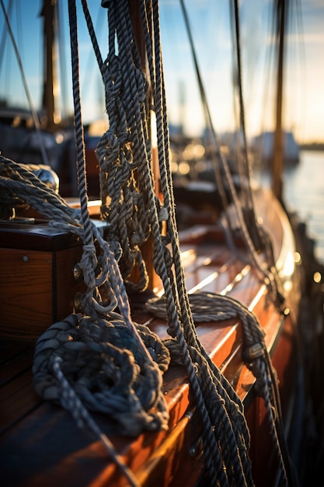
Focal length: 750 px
**Question:** Looking at this photo, what's the depth of the rope loop seen at [104, 369]? Use a full sentence.
**Answer:** Looking through the camera, the rope loop seen at [104, 369] is about 1.45 meters away.

**Question:** Could you work out the distance between the rope loop seen at [104, 369] and pixel [150, 383]? Reply in plain English.
**Answer:** Straight-line distance, the rope loop seen at [104, 369] to pixel [150, 383]: 0.10 meters.

**Question:** Determine whether pixel [176, 313] is positioned at a distance of less than 0.8 meters from the camera. Yes or no?
**Answer:** No.

**Question:** Not the pixel distance, the real one: how far is pixel [176, 313] from pixel [87, 387]? Use a full sentence.
**Answer:** The straight-line distance between pixel [176, 313] and pixel [87, 387] is 0.29 meters.

